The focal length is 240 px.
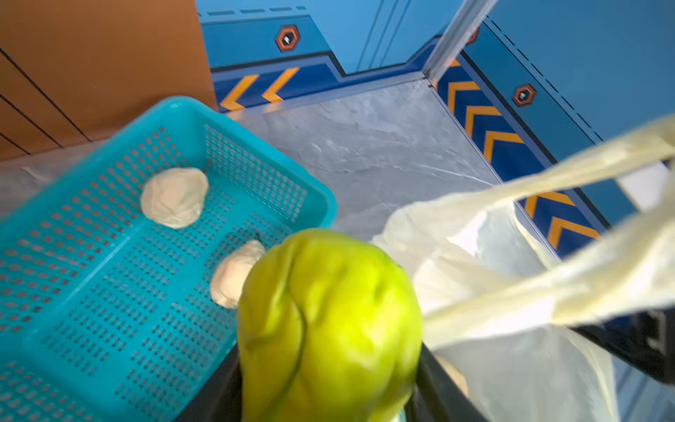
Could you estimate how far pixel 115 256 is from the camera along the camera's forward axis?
0.31m

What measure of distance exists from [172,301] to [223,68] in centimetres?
34.2

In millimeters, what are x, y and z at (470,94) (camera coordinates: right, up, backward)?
(373, 280, -627)

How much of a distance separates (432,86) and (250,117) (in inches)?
19.80

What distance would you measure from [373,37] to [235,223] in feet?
1.48

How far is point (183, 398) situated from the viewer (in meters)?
0.28

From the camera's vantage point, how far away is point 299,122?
0.48m

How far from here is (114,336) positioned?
28.2cm

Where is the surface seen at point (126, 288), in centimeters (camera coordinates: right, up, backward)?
(-26.1, -9.8, -30.2)

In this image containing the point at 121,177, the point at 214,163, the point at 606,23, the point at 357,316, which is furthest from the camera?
the point at 606,23

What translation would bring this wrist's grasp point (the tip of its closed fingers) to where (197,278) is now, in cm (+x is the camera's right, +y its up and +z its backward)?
(-18.4, -4.2, -23.2)

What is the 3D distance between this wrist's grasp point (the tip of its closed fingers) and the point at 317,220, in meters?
0.25

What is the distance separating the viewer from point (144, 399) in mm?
268

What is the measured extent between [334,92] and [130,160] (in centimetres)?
40.8

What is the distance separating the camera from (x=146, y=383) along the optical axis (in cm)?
27.4

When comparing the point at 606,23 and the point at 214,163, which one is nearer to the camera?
the point at 214,163

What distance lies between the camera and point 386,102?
570mm

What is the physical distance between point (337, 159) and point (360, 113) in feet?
0.46

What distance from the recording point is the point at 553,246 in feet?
1.89

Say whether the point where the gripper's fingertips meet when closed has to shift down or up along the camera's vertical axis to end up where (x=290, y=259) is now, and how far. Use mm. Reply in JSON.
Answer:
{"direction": "up", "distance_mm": 35}

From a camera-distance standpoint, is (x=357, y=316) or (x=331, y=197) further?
(x=331, y=197)

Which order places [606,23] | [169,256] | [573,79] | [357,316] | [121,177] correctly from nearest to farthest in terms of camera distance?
[357,316]
[121,177]
[169,256]
[606,23]
[573,79]

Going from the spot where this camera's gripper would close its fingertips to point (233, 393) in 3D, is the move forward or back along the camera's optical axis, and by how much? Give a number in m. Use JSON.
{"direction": "back", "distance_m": 0.027}

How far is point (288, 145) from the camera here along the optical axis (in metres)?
0.45

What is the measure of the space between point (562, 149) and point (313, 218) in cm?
56.4

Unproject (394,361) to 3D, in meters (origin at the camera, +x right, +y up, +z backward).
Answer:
(0.018, -0.041, -0.067)

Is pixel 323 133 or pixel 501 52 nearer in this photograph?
pixel 323 133
